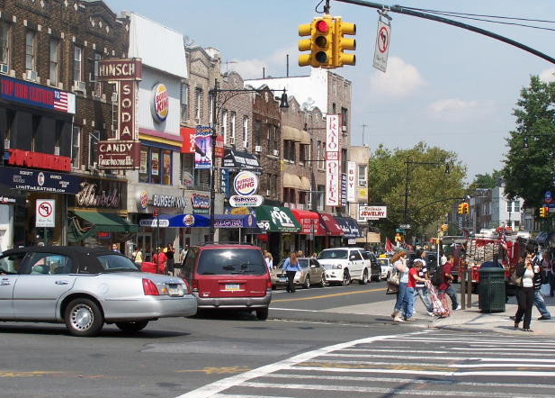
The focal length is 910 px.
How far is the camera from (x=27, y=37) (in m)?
36.5

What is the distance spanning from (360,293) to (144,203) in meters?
12.5

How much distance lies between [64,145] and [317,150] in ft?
107

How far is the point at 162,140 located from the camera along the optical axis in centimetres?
4556

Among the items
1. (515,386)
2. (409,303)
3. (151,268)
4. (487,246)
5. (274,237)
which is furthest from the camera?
(274,237)

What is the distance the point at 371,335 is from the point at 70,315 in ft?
19.9

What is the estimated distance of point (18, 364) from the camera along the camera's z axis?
12.3 meters

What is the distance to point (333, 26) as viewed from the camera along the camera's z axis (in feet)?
56.0

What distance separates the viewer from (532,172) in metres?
70.8

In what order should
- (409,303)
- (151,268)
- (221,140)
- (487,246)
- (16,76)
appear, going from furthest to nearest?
1. (221,140)
2. (487,246)
3. (16,76)
4. (151,268)
5. (409,303)

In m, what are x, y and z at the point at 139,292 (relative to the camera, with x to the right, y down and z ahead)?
(-2.38, 1.61, 15.82)

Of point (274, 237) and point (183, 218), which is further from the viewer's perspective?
point (274, 237)

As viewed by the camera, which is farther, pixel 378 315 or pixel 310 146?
pixel 310 146

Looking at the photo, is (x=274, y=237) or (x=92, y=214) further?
(x=274, y=237)

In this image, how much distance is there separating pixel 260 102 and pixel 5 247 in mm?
27073

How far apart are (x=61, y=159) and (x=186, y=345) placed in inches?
920

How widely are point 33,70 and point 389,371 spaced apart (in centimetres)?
2795

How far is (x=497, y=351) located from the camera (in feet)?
48.6

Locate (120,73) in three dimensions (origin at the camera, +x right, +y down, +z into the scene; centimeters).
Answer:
(-686, -550, 4013)

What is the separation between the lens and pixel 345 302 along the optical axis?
31.0 metres

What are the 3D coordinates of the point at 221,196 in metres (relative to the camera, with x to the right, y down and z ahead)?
(-3.19, -0.13, 52.24)

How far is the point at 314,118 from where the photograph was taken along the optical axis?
6812 cm

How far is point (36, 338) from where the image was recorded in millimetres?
15771
